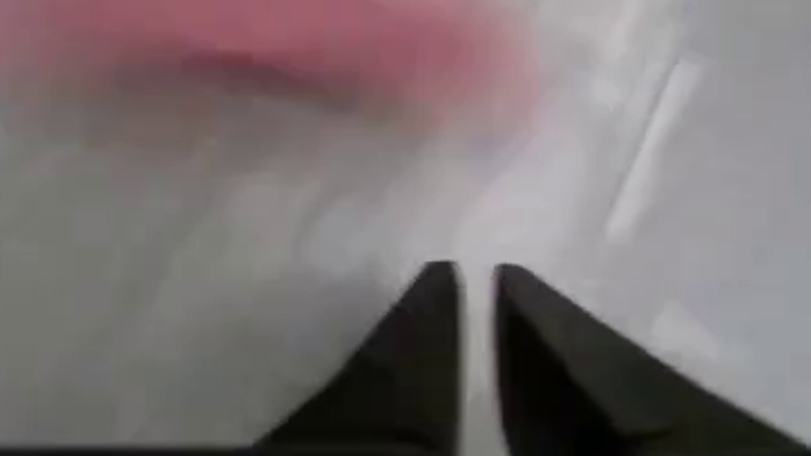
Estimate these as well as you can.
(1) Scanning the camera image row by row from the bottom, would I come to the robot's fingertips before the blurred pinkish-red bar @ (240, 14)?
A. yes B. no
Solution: A
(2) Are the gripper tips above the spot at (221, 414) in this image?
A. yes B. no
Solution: A
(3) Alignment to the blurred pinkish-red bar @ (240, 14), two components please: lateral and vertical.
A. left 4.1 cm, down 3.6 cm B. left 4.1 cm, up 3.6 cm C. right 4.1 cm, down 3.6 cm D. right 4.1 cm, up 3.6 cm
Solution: B
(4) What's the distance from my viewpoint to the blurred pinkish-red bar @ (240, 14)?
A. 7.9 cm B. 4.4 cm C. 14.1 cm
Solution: C
